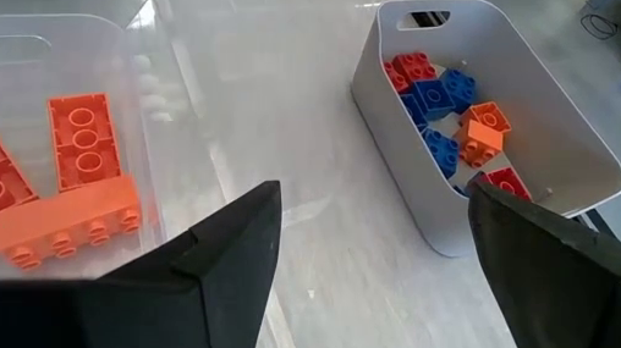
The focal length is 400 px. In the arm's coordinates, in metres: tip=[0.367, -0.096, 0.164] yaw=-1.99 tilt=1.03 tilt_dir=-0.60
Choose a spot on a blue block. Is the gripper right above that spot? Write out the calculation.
Blue block: pixel (428, 90)
Going straight down, the gripper lands at: (272, 325)
Offset right in the picture: about 0.114 m
Offset up in the picture: about 0.193 m
Picture right, in the arm's axes = (cos(yaw), sin(yaw)) = (cos(-1.99), sin(-1.99)) = (-0.407, -0.913)
Picture up, in the arm's axes = (-sin(yaw), cos(yaw)) = (0.913, -0.407)
Move = offset right * picture right + offset up * picture up = 0.114 * (-0.407, -0.913) + 0.193 * (0.913, -0.407) = (0.130, -0.183) m
Goal = tip + move = (0.367, -0.096) + (0.130, -0.183) = (0.497, -0.279) m
Length of the move = sqrt(0.130^2 + (-0.183)^2) = 0.224 m
Lined up (within 0.02 m)? 0.224 >= 0.02, so no
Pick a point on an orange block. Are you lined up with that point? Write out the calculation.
Orange block: pixel (39, 231)
Going straight down, the gripper lands at: (272, 325)
Offset right in the picture: about -0.120 m
Offset up in the picture: about 0.023 m
Picture right, in the arm's axes = (cos(yaw), sin(yaw)) = (cos(-1.99), sin(-1.99)) = (-0.407, -0.913)
Picture up, in the arm's axes = (-sin(yaw), cos(yaw)) = (0.913, -0.407)
Move = offset right * picture right + offset up * picture up = -0.120 * (-0.407, -0.913) + 0.023 * (0.913, -0.407) = (0.070, 0.100) m
Goal = tip + move = (0.367, -0.096) + (0.070, 0.100) = (0.437, 0.004) m
Length of the move = sqrt(0.070^2 + 0.100^2) = 0.122 m
Lined up (within 0.02 m)? 0.122 >= 0.02, so no
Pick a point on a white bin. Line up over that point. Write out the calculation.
White bin: pixel (567, 165)
Going straight down, the gripper lands at: (272, 325)
Offset right in the picture: about 0.220 m
Offset up in the picture: about 0.124 m
Picture right, in the arm's axes = (cos(yaw), sin(yaw)) = (cos(-1.99), sin(-1.99)) = (-0.407, -0.913)
Picture up, in the arm's axes = (-sin(yaw), cos(yaw)) = (0.913, -0.407)
Move = offset right * picture right + offset up * picture up = 0.220 * (-0.407, -0.913) + 0.124 * (0.913, -0.407) = (0.024, -0.251) m
Goal = tip + move = (0.367, -0.096) + (0.024, -0.251) = (0.391, -0.347) m
Length of the move = sqrt(0.024^2 + (-0.251)^2) = 0.252 m
Lined up before moving (within 0.02 m)? 0.252 >= 0.02, so no
